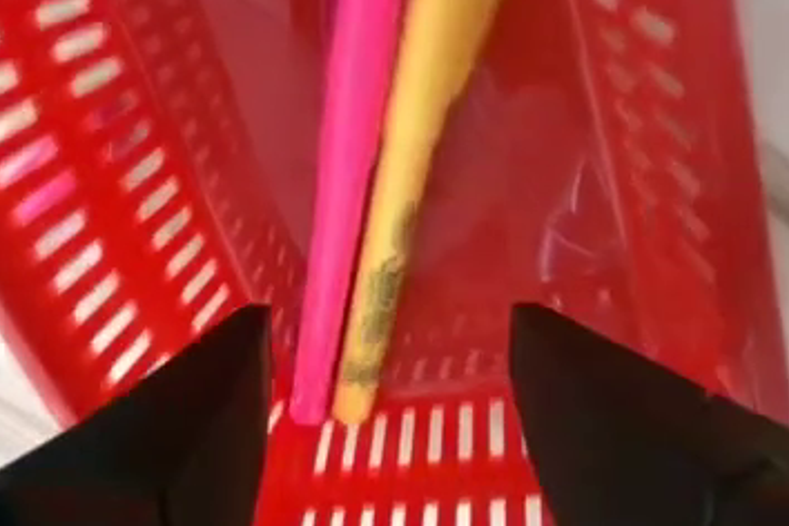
Question: Distance of the yellow marker at (442, 74) from the lens? In centimeters, please. Format: JSON
Answer: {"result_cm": 12.6}

Question: My fingers vs the pink marker at (359, 99): how far apart, left to right? In centimeters, please. Format: JSON Use signs: + is right.
Answer: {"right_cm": -0.5}

Question: how far left-right is the red bin at (148, 143) relative to the hand
In centimeters, please. Format: JSON Count right as positive.
Answer: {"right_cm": -4.8}

Question: Tell me whether the jaws would still fall short of the red bin at (148, 143) once pushed 2.6 cm along their axis. Format: JSON
Answer: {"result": true}

Question: What vertical jog, in the gripper's own frame, puts the fingertips in line with the pink marker at (359, 99)? In centimeters, please. Format: JSON Count up as positive.
Answer: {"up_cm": 3.1}

Question: With a tolerance of 2 cm, is the gripper pointed at the yellow marker at (442, 74)? Format: JSON
Answer: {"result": false}

Question: In the wrist image, what vertical offset does the red bin at (148, 143) have from the end effector's pointing axis? In centimeters, please. Format: JSON Use signs: + is up.
Answer: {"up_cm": 1.9}

